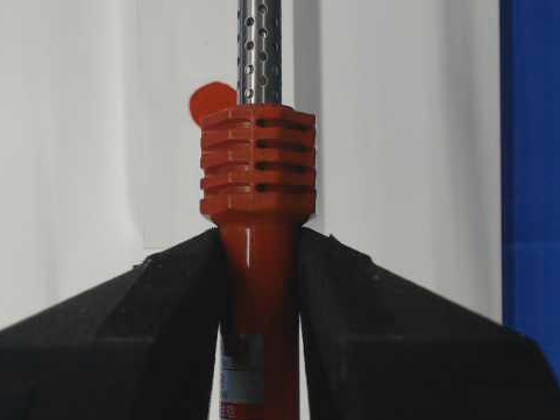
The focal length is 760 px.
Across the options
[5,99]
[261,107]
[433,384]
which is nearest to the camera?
[433,384]

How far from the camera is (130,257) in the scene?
28.6cm

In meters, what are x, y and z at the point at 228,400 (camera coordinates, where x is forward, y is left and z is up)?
(0.149, 0.010, -0.038)

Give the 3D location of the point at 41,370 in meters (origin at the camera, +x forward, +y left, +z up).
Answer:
(0.074, 0.023, -0.016)

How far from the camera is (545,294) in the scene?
30.3 cm

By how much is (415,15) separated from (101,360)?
0.24m

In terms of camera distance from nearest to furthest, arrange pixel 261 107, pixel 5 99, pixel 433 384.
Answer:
pixel 433 384
pixel 261 107
pixel 5 99

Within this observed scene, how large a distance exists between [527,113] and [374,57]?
65 millimetres

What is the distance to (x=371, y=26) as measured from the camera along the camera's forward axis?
11.41 inches

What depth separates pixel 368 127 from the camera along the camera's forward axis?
292 mm

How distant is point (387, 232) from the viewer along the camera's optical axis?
295mm

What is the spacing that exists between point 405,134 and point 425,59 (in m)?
0.03

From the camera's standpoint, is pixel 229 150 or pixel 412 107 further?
pixel 412 107

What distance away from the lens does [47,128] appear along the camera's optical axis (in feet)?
0.92

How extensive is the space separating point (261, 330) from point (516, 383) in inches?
3.01

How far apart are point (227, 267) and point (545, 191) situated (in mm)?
191

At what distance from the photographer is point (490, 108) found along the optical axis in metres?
0.30

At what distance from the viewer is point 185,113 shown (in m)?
0.28

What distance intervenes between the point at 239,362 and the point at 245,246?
0.02 metres

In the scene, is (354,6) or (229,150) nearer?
(229,150)

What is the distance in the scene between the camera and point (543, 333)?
304 mm

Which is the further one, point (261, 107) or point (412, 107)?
point (412, 107)

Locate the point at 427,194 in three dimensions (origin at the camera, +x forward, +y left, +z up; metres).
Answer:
(0.296, -0.057, 0.006)
